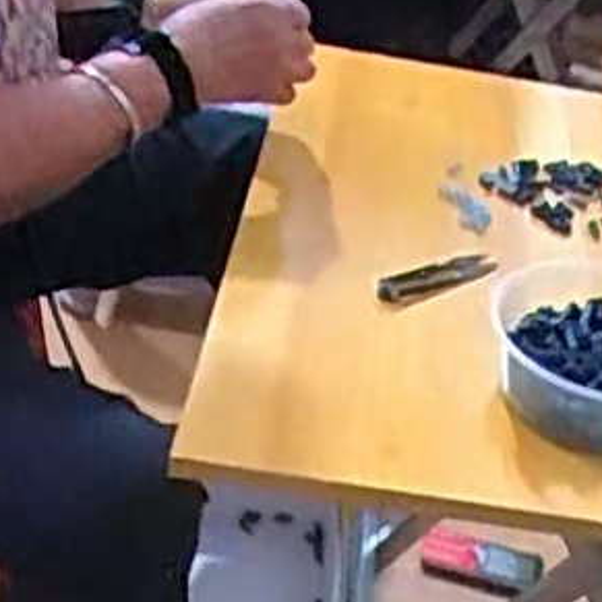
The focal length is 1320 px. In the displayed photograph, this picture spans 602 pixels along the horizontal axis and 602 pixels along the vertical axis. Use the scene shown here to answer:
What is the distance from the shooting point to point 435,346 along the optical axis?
89.1 centimetres

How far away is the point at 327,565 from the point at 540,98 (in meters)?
0.520

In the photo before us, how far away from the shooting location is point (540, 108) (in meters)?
1.133

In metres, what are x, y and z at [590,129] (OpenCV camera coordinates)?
(0.251, -0.149, 1.132)

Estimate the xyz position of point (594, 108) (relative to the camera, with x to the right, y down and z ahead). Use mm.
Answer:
(257, -169, 1145)

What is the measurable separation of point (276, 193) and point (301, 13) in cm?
14.8

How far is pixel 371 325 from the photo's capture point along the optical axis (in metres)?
0.896

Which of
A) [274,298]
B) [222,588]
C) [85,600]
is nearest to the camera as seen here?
[274,298]

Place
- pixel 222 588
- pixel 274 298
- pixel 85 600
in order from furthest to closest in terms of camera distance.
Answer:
1. pixel 222 588
2. pixel 85 600
3. pixel 274 298

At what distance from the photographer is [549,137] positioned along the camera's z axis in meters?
1.121

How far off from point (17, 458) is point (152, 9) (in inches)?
15.12

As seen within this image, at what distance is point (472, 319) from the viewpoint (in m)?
0.900

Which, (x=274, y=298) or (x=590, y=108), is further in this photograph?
(x=590, y=108)

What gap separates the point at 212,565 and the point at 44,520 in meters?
0.393

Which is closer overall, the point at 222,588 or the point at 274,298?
the point at 274,298

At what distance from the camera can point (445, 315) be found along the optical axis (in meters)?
0.903

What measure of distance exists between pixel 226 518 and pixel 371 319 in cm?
59.4

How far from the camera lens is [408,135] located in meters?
1.078

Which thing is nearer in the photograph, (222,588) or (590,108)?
(590,108)

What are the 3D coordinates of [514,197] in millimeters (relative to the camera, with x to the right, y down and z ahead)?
(169, -82, 1042)

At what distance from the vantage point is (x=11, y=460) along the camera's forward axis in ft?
3.222

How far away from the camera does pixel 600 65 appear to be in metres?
2.368

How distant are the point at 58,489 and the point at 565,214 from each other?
438 mm
